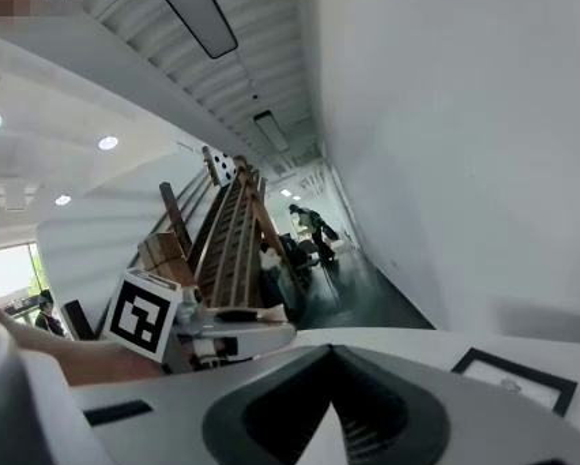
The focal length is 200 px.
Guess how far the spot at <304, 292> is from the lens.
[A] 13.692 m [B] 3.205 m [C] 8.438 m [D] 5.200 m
B

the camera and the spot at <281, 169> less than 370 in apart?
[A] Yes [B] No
A

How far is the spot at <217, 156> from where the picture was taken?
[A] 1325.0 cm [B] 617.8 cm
B

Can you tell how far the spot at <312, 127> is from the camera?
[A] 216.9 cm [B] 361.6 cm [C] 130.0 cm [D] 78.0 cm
B

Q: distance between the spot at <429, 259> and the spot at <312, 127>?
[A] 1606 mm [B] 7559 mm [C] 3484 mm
C

